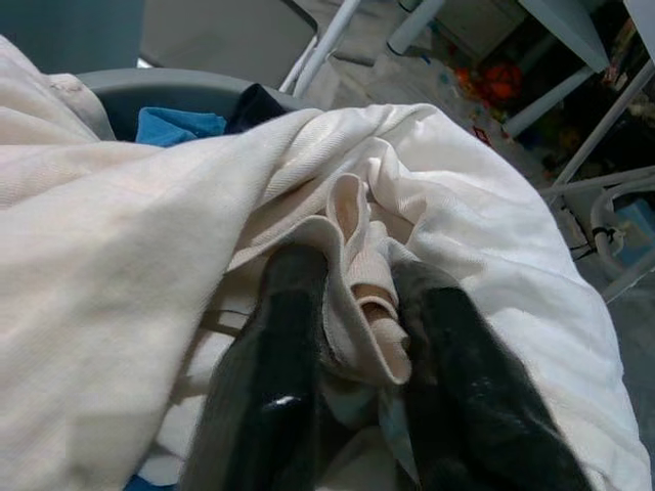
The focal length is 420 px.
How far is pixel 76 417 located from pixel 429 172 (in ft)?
0.372

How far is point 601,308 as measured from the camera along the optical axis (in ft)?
0.419

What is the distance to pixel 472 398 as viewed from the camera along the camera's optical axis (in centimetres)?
5.9

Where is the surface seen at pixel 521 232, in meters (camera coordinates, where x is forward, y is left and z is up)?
(0.131, -0.061, 0.004)

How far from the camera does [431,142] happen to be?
143 mm

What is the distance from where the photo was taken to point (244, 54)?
0.545 m

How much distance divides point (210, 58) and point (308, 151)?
473 millimetres

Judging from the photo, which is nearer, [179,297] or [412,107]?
[179,297]

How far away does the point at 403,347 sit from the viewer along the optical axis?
72 mm

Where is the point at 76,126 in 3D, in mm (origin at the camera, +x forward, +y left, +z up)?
(139, 86, 40)

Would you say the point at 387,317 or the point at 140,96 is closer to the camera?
the point at 387,317

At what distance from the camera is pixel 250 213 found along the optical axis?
88mm

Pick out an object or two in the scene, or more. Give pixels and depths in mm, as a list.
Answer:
- white garment [154,256]: 75 mm

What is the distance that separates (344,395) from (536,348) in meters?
0.059

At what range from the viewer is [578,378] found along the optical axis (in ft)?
0.369

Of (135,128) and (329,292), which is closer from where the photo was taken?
(329,292)

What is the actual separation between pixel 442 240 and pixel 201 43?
0.504m

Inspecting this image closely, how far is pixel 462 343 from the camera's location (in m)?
0.065
